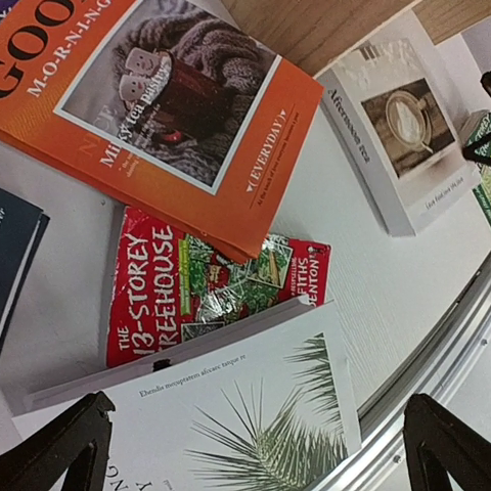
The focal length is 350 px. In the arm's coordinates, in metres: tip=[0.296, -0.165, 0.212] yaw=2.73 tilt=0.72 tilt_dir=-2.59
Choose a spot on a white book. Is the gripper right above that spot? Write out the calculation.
White book: at (254, 413)
Going straight down, the gripper lands at: (153, 332)
Offset right in the image ≈ 0.072 m
Offset up in the image ≈ -0.065 m
Image right, in the arm's axes = (cos(yaw), sin(yaw)) = (cos(2.73), sin(2.73)) = (-0.916, 0.400)
Image up, in the arm's axes = (-sin(yaw), cos(yaw)) = (-0.400, -0.916)
Move = offset right · image right + offset up · image up = 0.072 · (-0.916, 0.400) + (-0.065) · (-0.400, -0.916) = (-0.040, 0.088) m
Target = tip + move = (0.296, -0.165) + (-0.040, 0.088) = (0.256, -0.077) m
Length of the move = √((-0.040)² + 0.088²) = 0.097 m
Lined up (within 0.02 m)? 0.097 ≥ 0.02, so no
